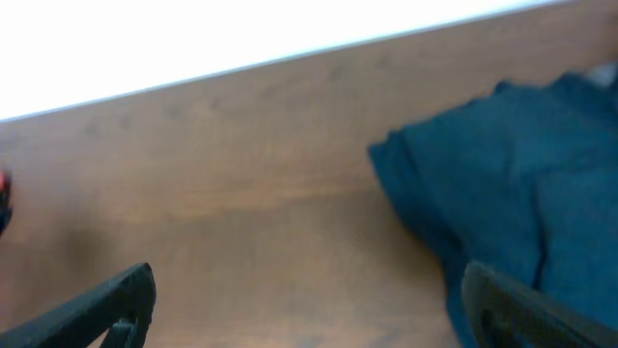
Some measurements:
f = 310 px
With pixel column 69, row 201 set to zero depth, pixel column 48, row 83 sits at 0.13 meters.
The vector from pixel column 69, row 201 to pixel column 87, row 314 has a length of 0.61 meters.
In camera coordinates, pixel column 87, row 314 has a depth of 0.07 meters.
